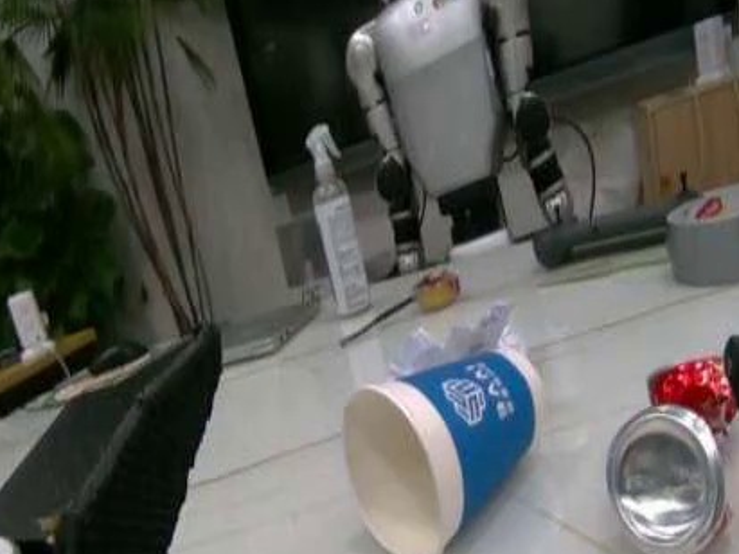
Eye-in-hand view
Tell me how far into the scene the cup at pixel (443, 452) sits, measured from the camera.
310 mm
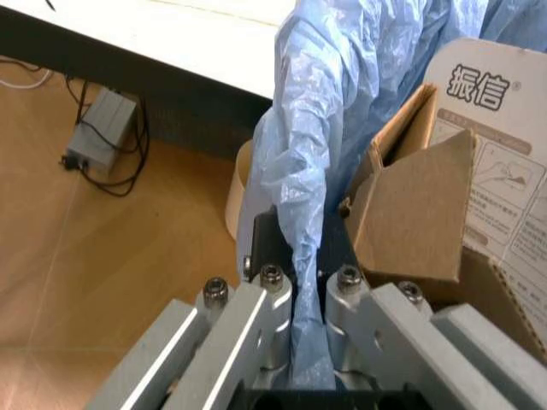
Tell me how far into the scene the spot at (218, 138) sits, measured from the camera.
1108 mm
